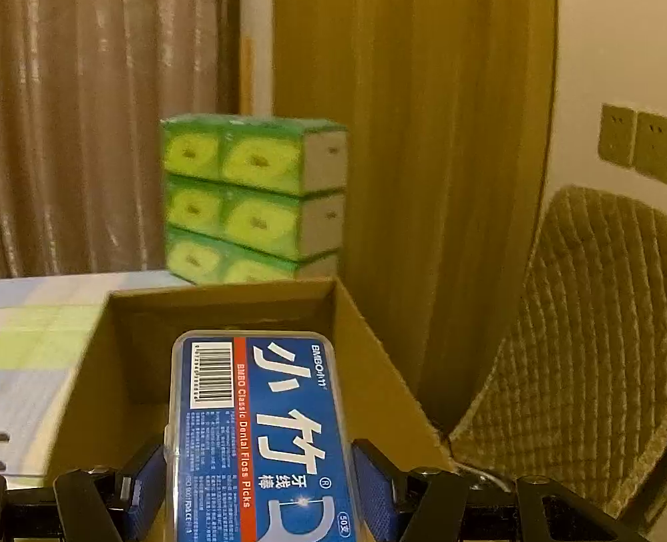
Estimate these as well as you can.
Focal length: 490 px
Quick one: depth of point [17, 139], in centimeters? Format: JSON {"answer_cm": 134.3}
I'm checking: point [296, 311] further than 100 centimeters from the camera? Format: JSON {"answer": false}
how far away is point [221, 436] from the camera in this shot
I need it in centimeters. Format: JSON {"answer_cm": 12.2}
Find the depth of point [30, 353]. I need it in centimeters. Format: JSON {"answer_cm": 53.0}
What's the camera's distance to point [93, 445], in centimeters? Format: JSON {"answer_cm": 29.9}
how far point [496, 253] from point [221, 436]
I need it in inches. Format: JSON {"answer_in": 33.9}
